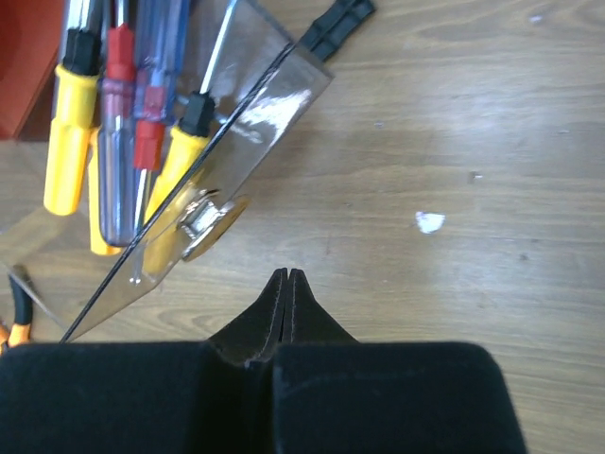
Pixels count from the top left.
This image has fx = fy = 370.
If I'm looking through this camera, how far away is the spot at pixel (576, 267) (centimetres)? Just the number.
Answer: 22.4
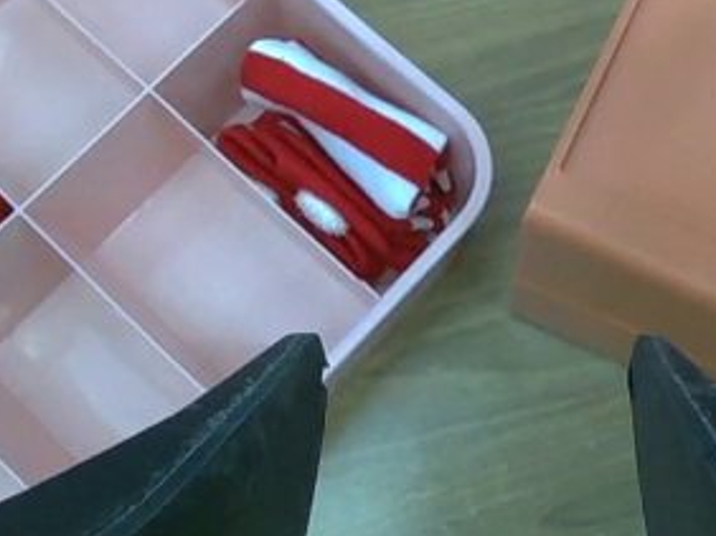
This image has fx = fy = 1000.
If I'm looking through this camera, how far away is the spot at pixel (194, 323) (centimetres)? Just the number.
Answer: 40.7
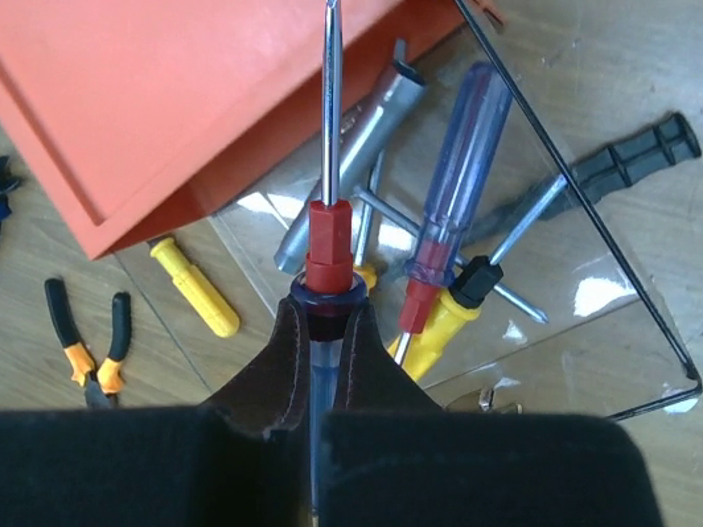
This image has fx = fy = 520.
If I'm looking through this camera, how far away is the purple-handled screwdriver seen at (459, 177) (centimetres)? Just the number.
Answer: 18.5
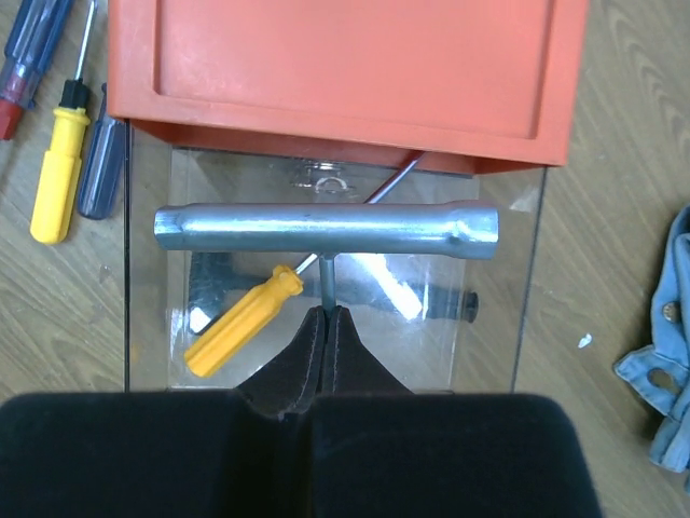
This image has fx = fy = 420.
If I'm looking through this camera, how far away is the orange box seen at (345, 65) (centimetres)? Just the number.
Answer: 14.4
